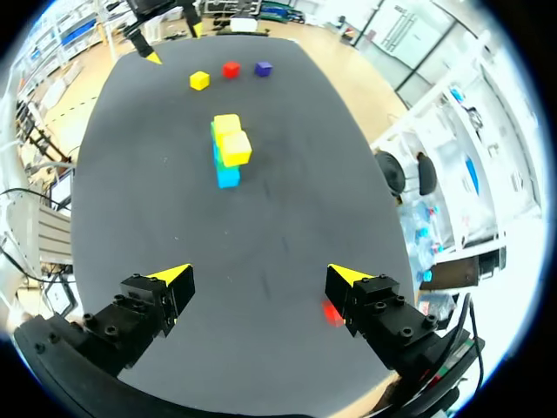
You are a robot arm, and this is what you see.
Tell me the distance between the camera and the surface at column 323, row 306. I need it in m.
Answer:
0.258 m
What's the range from the camera to the surface at column 274, row 198? I need it in m.
Answer:
0.295 m
For this image, determine the depth of the surface at column 414, row 270. I need it in m.
Answer:
0.768 m
Which is the more faraway one, the surface at column 402, row 282 or the surface at column 148, row 233?
Answer:
the surface at column 402, row 282
The surface at column 344, row 317: more than 0.14 m from the lens or not? Return a boolean.
Answer:
false
Tell me if the surface at column 364, row 98 is nearer to the camera than 3 m. Return a boolean.
Answer:
true
How far does the surface at column 274, row 198 sit from the surface at column 323, row 306? I need it in m.
Answer:
0.198 m
